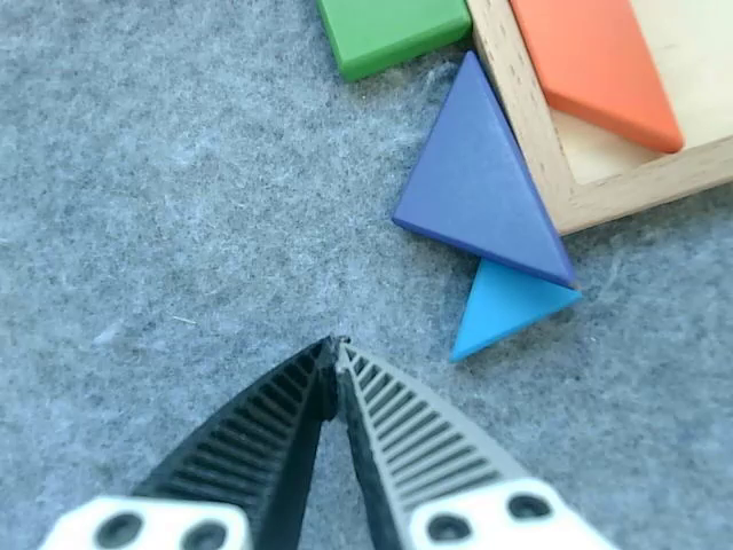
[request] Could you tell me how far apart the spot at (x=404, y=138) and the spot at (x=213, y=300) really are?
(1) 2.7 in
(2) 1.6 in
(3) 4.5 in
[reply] (1)
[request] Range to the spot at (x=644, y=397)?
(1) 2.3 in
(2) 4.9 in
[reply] (2)
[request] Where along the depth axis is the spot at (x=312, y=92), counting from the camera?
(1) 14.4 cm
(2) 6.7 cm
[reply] (1)
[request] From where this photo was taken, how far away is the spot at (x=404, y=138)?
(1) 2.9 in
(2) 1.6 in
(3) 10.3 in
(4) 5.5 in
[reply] (4)
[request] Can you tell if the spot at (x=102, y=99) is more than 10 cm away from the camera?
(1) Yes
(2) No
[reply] (1)
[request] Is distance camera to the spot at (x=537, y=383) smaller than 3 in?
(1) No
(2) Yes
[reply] (1)
